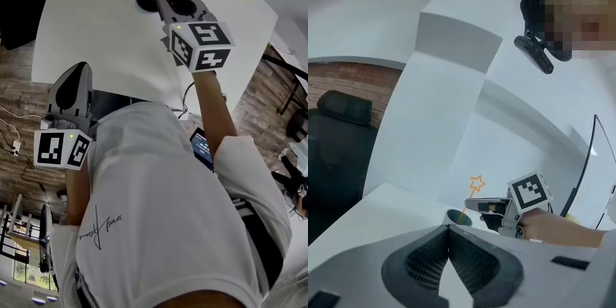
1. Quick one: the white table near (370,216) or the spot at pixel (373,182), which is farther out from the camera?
The spot at pixel (373,182).
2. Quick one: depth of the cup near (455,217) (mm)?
Approximately 312mm.
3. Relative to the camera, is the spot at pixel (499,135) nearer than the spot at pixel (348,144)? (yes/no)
No.
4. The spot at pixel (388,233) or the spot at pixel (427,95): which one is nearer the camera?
The spot at pixel (388,233).
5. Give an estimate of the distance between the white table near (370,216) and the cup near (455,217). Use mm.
Approximately 268mm.
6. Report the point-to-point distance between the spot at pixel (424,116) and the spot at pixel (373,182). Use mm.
Approximately 443mm.
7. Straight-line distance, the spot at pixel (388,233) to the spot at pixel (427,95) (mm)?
Approximately 591mm.
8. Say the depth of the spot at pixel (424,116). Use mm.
Approximately 537mm.
